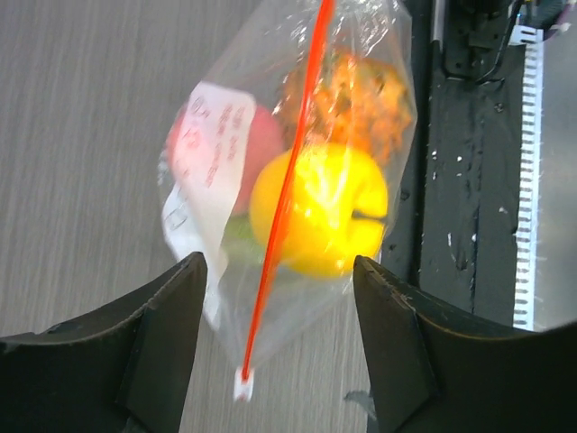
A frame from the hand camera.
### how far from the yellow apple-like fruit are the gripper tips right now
5.9 cm away.

